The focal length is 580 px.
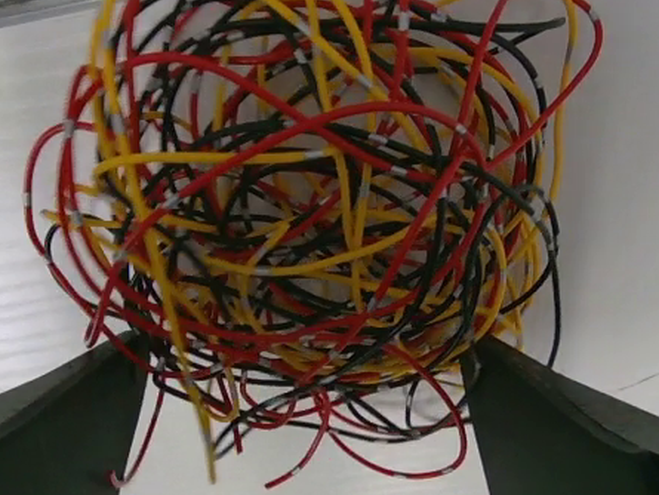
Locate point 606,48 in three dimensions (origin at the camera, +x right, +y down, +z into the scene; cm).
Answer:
(6.3, -4.5, 13.6)

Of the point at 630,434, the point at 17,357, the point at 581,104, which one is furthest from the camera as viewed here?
the point at 17,357

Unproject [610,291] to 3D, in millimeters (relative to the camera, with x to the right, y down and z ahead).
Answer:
(74, 12, 154)

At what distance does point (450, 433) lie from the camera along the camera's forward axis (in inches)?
6.62

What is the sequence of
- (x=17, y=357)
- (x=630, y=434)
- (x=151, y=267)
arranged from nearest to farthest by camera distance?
(x=630, y=434)
(x=151, y=267)
(x=17, y=357)

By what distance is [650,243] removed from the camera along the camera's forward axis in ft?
0.494

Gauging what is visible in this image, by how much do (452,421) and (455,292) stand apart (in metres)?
0.054

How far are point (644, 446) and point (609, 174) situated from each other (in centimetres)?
8.7

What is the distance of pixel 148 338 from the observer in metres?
0.125

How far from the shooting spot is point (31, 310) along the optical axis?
161 millimetres

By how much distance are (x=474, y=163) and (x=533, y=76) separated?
3.6 centimetres

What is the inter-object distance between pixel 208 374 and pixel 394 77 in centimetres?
7.0

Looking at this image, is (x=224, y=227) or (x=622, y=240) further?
(x=622, y=240)

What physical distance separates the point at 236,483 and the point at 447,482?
0.066 metres

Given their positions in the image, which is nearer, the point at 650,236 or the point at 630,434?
the point at 630,434

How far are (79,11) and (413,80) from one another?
0.263ft

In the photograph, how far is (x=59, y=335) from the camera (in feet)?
0.536

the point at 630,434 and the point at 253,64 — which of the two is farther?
the point at 253,64

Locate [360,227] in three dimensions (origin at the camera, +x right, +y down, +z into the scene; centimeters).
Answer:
(0.6, -0.4, 10.8)

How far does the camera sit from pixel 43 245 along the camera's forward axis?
0.153m

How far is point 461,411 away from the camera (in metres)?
0.158

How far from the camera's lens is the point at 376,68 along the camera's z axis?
0.114 metres

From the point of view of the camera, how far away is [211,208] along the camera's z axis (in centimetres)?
11.1
